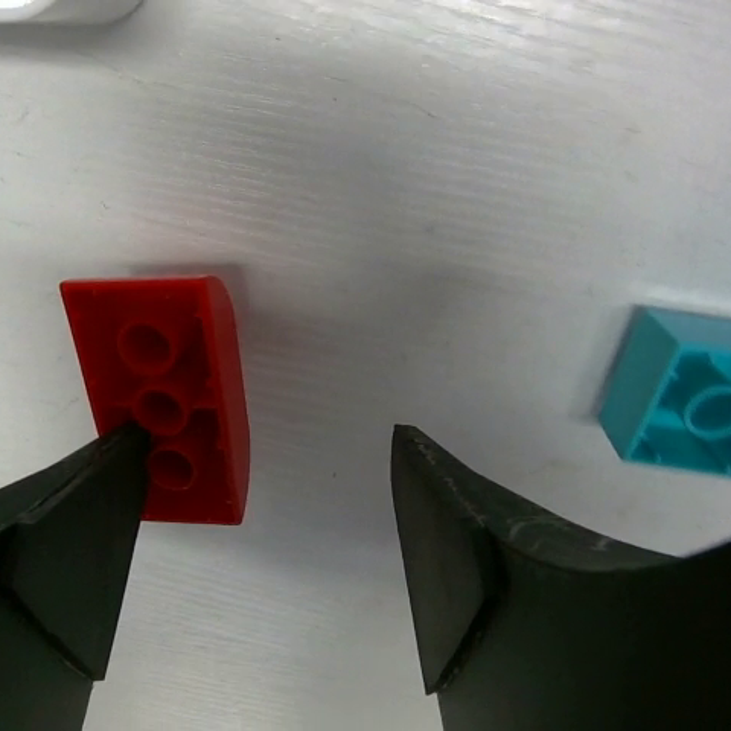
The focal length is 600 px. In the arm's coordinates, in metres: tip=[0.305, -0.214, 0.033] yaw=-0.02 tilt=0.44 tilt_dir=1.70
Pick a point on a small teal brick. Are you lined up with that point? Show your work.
Small teal brick: at (698, 384)
Where the gripper would land: (275, 398)
Error right in the image ≈ 0.096 m
Error up in the image ≈ 0.022 m
Image right, in the arm's axes = (cos(yaw), sin(yaw)) = (cos(-0.02), sin(-0.02)) = (1.000, -0.020)
Image up, in the arm's axes = (-sin(yaw), cos(yaw)) = (0.020, 1.000)
Move = error right * image right + error up * image up = 0.096 * (1.000, -0.020) + 0.022 * (0.020, 1.000) = (0.096, 0.020) m
Goal = tip + move = (0.305, -0.214) + (0.096, 0.020) = (0.401, -0.194) m
Distance to move = sqrt(0.096^2 + 0.020^2) = 0.098 m
Lined up (within 0.02 m)? 0.098 >= 0.02, so no
